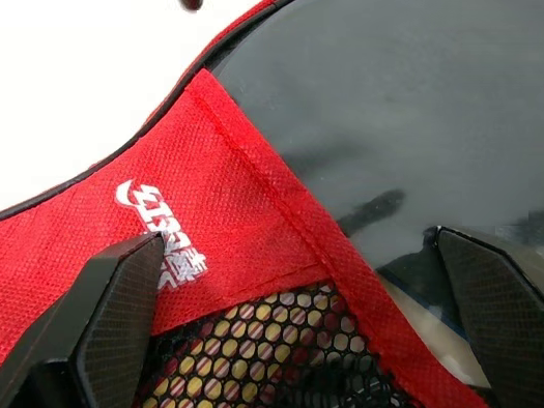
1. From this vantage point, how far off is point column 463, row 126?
4.4 in.
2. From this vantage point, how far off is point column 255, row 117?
4.8 in.
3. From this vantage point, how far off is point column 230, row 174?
4.5 in.
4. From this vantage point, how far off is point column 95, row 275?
2.8 in.
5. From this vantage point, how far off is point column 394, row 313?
3.6 in.
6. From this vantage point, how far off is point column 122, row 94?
5.2 in.
